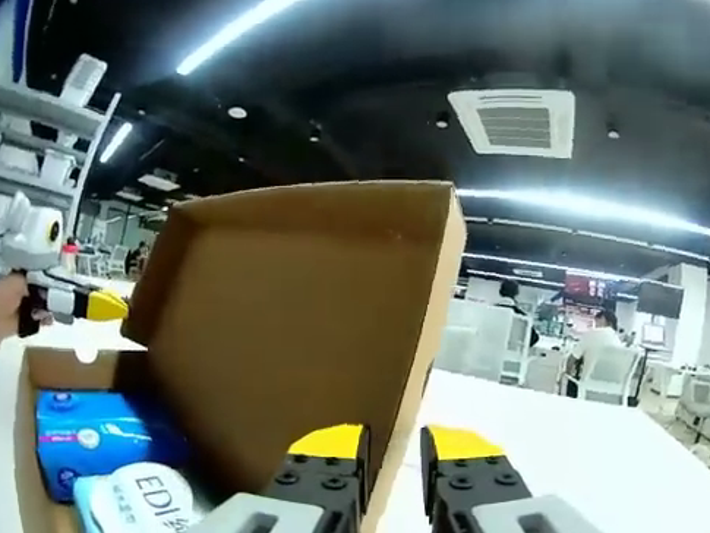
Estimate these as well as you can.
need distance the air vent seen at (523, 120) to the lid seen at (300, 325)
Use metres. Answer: 2.550 metres
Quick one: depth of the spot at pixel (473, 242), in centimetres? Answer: 533.9 centimetres
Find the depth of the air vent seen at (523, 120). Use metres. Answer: 1.981 metres
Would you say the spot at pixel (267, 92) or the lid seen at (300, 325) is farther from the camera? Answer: the spot at pixel (267, 92)
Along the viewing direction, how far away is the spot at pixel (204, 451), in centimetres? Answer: 18.6 centimetres
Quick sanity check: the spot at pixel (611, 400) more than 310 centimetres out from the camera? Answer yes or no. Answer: no
